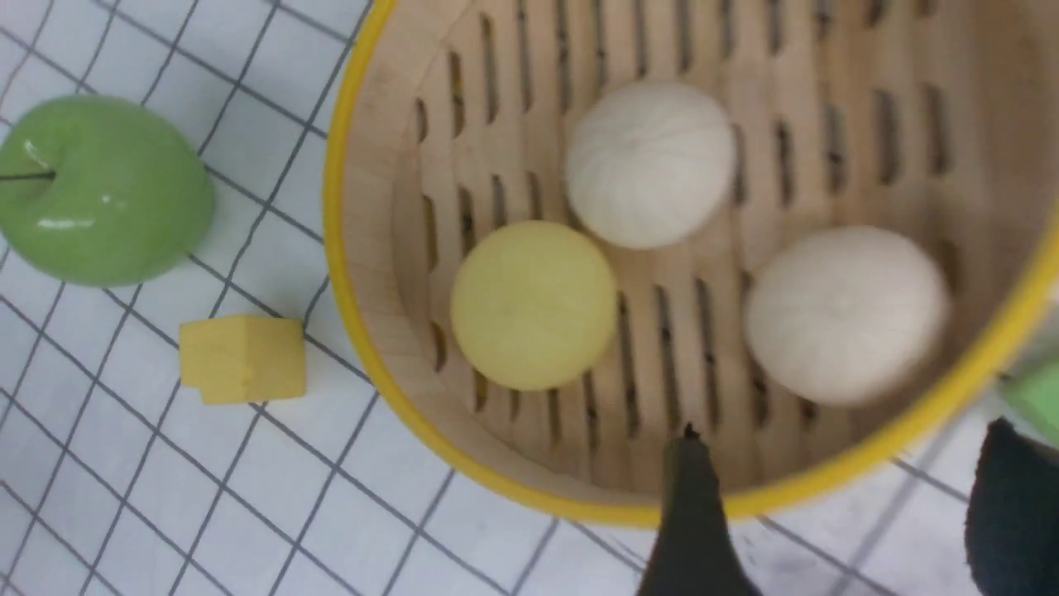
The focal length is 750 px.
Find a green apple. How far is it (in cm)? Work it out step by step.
Location: (104, 224)
Endpoints: (106, 97), (106, 285)
Span in pixels = 285 - 97 = 188 px
True span ≈ 7.9 cm
Distance = focal length · true span / span in pixels = 750 · 7.9 / 188 = 31.5 cm
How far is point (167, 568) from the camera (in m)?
0.369
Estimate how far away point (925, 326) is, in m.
0.198
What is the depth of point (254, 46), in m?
0.379
